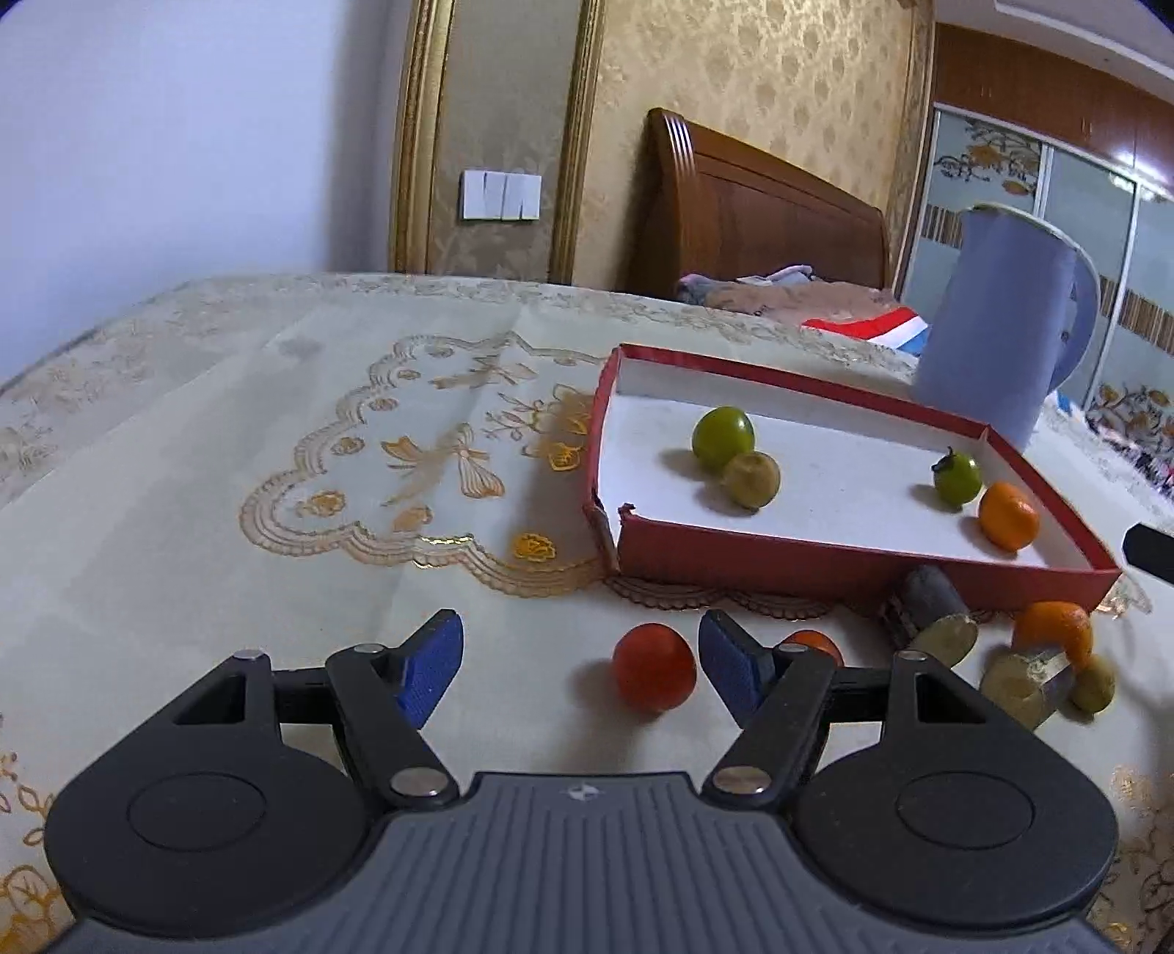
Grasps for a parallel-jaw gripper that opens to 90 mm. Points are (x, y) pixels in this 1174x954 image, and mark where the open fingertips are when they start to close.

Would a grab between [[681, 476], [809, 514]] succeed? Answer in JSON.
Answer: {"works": true}

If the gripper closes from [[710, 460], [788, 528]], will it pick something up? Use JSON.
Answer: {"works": false, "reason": "blocked"}

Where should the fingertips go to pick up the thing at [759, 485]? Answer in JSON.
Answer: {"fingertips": [[705, 483], [786, 504]]}

